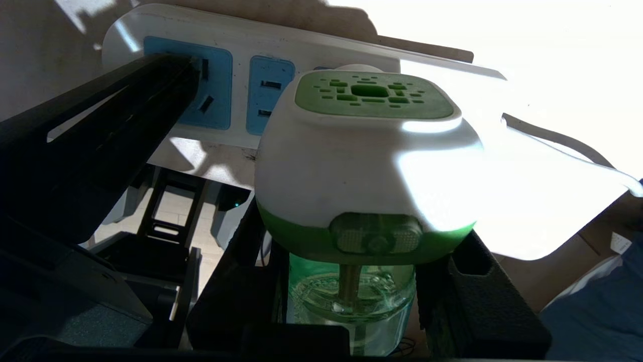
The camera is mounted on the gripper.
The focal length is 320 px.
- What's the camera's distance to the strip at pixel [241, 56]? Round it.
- That's 16 cm.
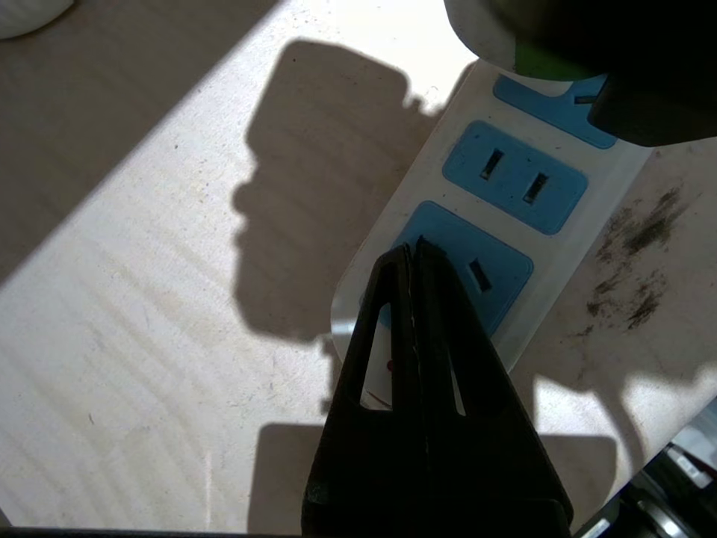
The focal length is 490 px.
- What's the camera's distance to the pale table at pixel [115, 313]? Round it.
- That's 18 cm.
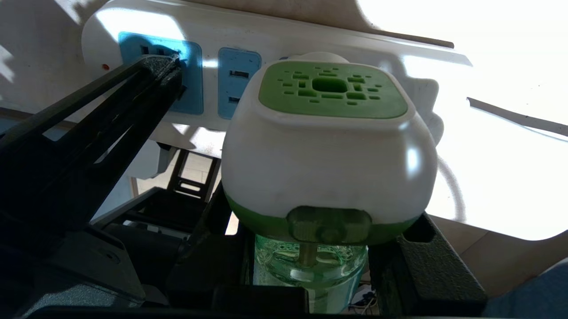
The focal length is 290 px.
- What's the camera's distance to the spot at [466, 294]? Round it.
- That's 7 cm.
